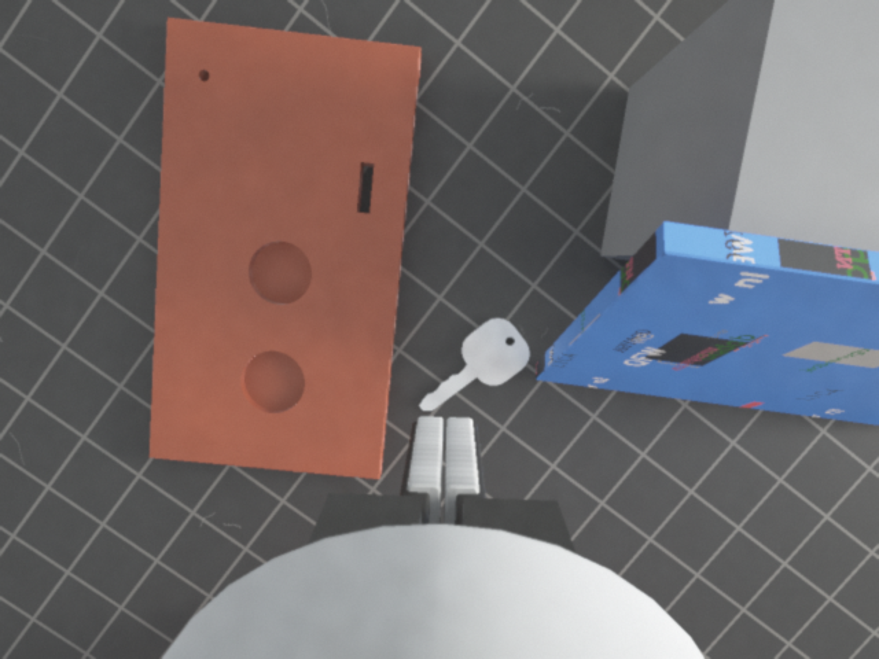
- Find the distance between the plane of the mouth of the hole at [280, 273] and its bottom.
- approx. 6 mm
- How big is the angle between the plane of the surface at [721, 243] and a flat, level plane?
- approx. 27°
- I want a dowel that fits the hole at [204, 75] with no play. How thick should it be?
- approx. 4 mm
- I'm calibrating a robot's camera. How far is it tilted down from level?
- approx. 83°
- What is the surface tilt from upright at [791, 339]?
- approx. 27°
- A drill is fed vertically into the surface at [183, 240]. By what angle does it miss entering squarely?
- approx. 0°
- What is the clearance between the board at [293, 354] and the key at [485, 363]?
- approx. 14 mm
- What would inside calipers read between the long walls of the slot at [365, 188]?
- approx. 5 mm
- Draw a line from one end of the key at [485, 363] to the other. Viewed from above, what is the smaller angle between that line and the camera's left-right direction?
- approx. 37°
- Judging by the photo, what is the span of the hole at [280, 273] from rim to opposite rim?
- approx. 25 mm
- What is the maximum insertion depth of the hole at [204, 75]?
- approx. 5 mm
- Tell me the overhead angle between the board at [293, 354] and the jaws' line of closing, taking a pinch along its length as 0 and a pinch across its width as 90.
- approx. 86°
